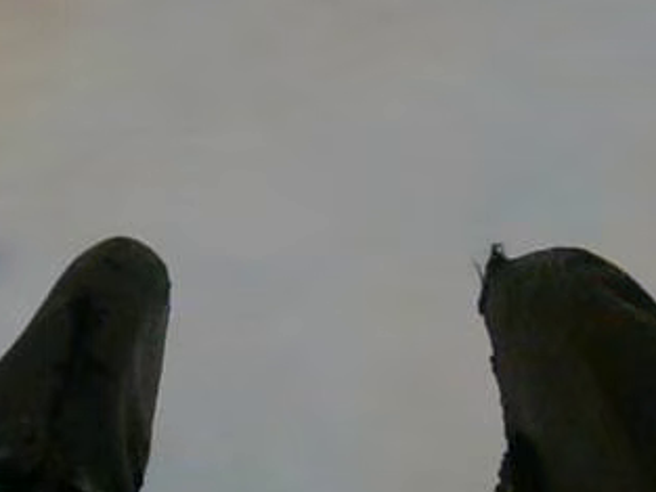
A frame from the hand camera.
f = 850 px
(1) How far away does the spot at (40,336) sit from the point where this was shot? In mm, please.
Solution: ~76 mm
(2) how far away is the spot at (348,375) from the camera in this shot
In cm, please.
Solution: ~28.6 cm
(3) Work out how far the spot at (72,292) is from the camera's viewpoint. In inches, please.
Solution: ~3.3 in
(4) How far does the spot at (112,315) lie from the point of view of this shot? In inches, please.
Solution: ~3.2 in
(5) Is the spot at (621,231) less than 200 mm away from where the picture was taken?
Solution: No
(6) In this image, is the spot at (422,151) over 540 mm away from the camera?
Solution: No
